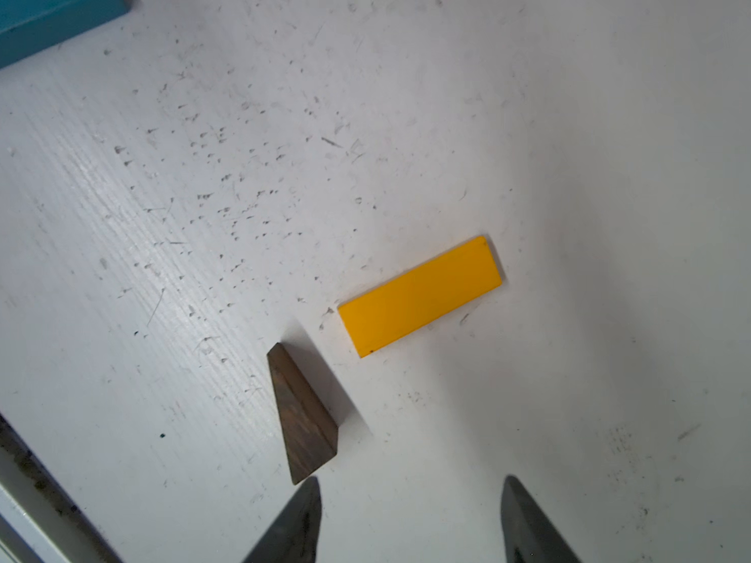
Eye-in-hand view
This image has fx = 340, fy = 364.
The horizontal offset in the image from the tool tip to the yellow bar is 1 centimeter left.
Counting only the direction the gripper points, the yellow bar is ahead of the jaw tips by 10 centimeters.
